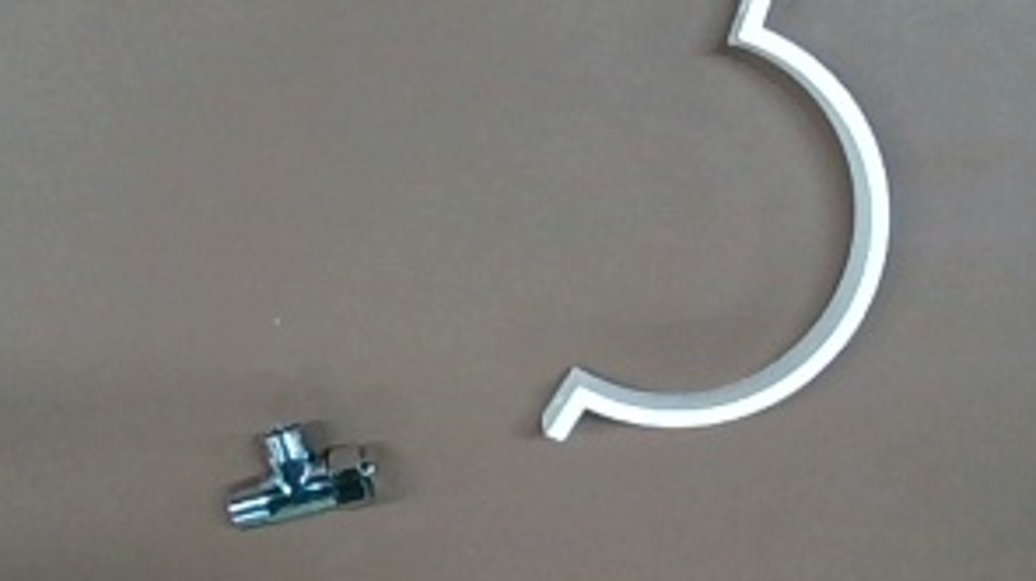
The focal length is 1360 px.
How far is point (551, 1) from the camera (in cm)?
52.8
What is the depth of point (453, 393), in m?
0.549
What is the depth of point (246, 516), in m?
0.549
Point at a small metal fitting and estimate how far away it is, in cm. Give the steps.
Location: (313, 481)
Edge pixels: (240, 483), (369, 455)
Apparent size = sqrt((369 - 240)**2 + (483 - 455)**2) = 132 px
Actual size ~ 5.5 cm
Depth = focal length * actual size / apparent size = 1360 * 5.5 / 132 = 56.7 cm
